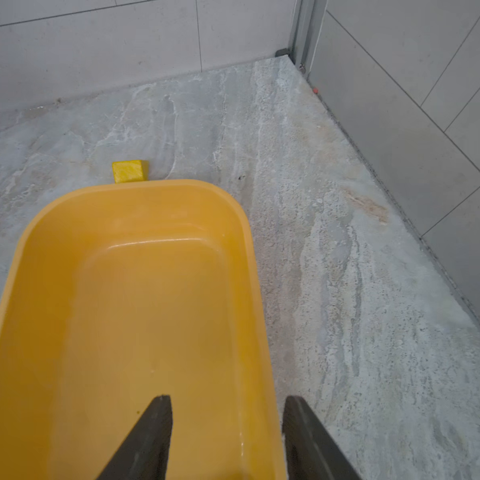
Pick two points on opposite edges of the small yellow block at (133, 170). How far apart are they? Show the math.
Physical size ≈ 3.6 cm
Opposite edges: (112, 173), (148, 169)
Apparent size = sqrt((148 - 112)^2 + (173 - 169)^2) = 36 px
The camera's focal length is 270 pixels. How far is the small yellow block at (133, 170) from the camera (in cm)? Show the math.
Depth = focal length * physical size / apparent size = 270 * 3.6 / 36 = 27.0 cm
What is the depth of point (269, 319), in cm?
23.1
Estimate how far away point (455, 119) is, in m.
0.251
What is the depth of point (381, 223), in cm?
27.4
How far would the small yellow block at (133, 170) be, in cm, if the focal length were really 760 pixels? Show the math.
Depth = focal length * physical size / apparent size = 760 * 3.6 / 36 = 76.0 cm
